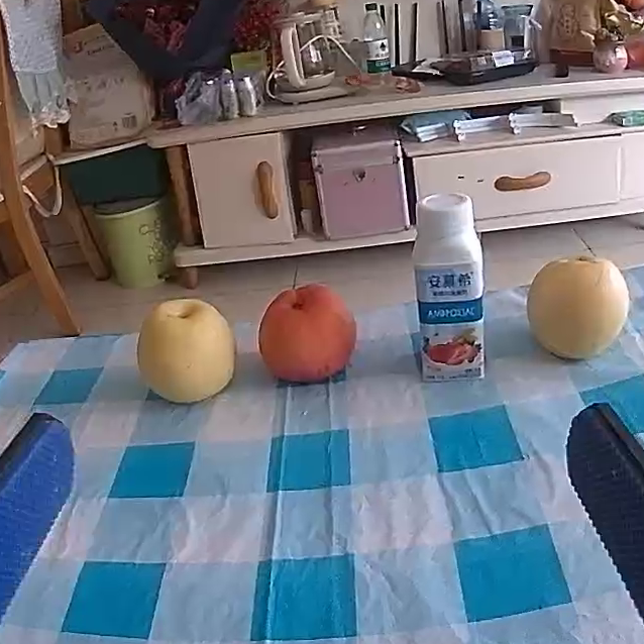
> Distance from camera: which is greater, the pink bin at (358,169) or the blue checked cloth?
The pink bin.
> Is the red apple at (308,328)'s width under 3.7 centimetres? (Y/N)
N.
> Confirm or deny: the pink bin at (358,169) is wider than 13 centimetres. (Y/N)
Y.
